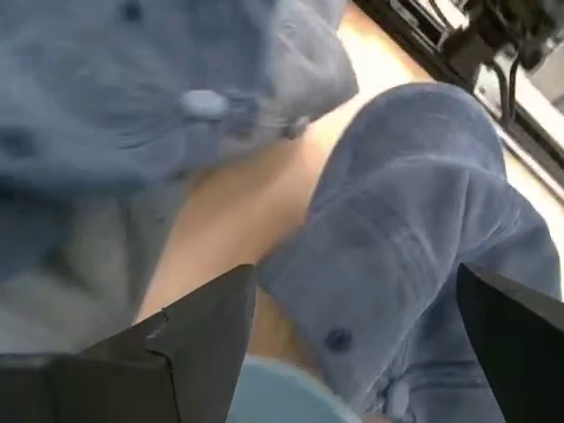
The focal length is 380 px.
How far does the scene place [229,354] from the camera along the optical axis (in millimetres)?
86

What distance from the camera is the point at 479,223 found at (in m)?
0.167

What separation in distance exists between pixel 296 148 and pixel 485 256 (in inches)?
6.90

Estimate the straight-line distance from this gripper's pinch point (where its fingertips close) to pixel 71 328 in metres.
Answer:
0.105

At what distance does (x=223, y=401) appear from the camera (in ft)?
0.272

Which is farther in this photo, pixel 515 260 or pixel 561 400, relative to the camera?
pixel 515 260

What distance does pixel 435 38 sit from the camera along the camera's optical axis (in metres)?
0.433

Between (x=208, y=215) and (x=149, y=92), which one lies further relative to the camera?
(x=208, y=215)

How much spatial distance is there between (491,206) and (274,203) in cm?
15.2

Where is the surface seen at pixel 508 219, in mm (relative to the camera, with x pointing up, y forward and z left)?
(-4, 170, -107)

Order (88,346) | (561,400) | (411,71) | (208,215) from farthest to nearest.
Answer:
(411,71) > (208,215) > (88,346) > (561,400)

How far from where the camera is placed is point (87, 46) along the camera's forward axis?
155 millimetres

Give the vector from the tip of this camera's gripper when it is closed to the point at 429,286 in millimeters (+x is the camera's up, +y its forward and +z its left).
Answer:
(-13, 50, -43)

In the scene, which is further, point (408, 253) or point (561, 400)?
point (408, 253)

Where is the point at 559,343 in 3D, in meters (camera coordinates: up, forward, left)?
(-0.023, 0.061, -0.048)

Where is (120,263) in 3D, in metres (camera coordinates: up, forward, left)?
(-0.022, 0.163, 0.066)

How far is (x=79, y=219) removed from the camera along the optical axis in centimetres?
15.2

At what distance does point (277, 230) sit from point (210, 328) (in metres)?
0.197

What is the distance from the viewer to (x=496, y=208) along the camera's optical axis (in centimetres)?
16.7

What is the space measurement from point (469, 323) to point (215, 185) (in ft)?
0.660

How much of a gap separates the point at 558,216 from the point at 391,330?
1.384 feet

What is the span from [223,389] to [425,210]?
0.387 feet

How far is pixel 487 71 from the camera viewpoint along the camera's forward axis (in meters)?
0.448

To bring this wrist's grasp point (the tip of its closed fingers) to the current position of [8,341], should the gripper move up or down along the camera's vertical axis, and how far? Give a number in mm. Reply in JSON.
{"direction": "down", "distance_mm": 23}

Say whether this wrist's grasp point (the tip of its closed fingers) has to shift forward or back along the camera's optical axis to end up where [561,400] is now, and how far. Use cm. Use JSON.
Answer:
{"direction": "back", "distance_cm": 4.6}

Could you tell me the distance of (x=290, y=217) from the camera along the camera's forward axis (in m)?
0.281

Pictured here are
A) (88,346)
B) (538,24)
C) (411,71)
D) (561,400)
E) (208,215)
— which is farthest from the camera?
(411,71)
